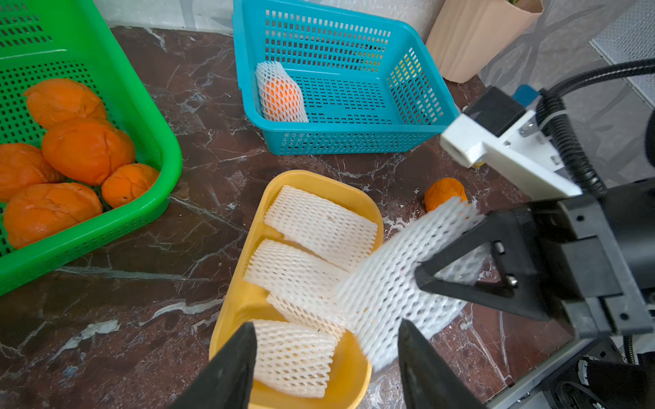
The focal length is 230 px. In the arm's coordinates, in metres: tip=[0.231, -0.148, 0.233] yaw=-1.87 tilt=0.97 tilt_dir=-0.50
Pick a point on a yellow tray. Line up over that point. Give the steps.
Yellow tray: pixel (246, 305)
Going straight down, the gripper lands at: (280, 331)
Error right in the picture ≈ -0.039 m
Error up in the picture ≈ 0.026 m
Picture right, in the arm's axes = (cos(yaw), sin(yaw)) = (cos(-1.87), sin(-1.87)) = (-0.295, -0.956)
Picture up, in the arm's axes = (-sin(yaw), cos(yaw)) = (0.956, -0.295)
Move = error right · picture right + error up · picture up = -0.039 · (-0.295, -0.956) + 0.026 · (0.956, -0.295) = (0.036, 0.030) m
New position = tip + move = (0.231, -0.148) + (0.036, 0.030) = (0.267, -0.118) m
Distance to move = √(0.036² + 0.030²) = 0.047 m
Already lined up (within 0.02 m)? 0.047 ≥ 0.02, so no
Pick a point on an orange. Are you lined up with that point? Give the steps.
Orange: pixel (85, 147)
Going straight down, the gripper lands at: (280, 331)
Error right in the picture ≈ -0.221 m
Error up in the picture ≈ 0.163 m
Picture right, in the arm's axes = (cos(yaw), sin(yaw)) = (cos(-1.87), sin(-1.87)) = (-0.295, -0.956)
Picture up, in the arm's axes = (-sin(yaw), cos(yaw)) = (0.956, -0.295)
Move = error right · picture right + error up · picture up = -0.221 · (-0.295, -0.956) + 0.163 · (0.956, -0.295) = (0.221, 0.163) m
New position = tip + move = (0.231, -0.148) + (0.221, 0.163) = (0.452, 0.015) m
Distance to move = √(0.221² + 0.163²) = 0.275 m
Lined up (within 0.02 m)? 0.275 ≥ 0.02, so no
